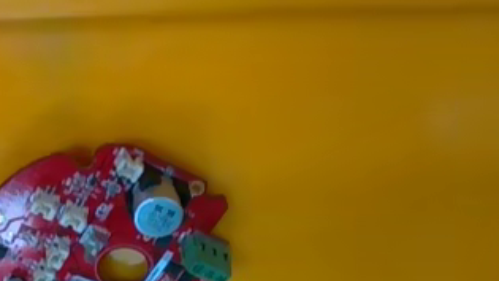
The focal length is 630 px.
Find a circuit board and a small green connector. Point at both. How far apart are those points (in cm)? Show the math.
Circuit board: pixel (48, 238), depth ≈ 21.6 cm
Small green connector: pixel (201, 256), depth ≈ 22.0 cm
Offset across the image ≈ 5.4 cm
Depth offset = 22.0 - 21.6 = 0.4 cm
Total distance = sqrt(offset across the image^2 + depth offset^2) = sqrt(5.4^2 + 0.4^2) = 5.4 cm
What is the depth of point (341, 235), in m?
0.235
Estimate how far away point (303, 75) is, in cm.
20.5
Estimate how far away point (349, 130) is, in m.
0.215
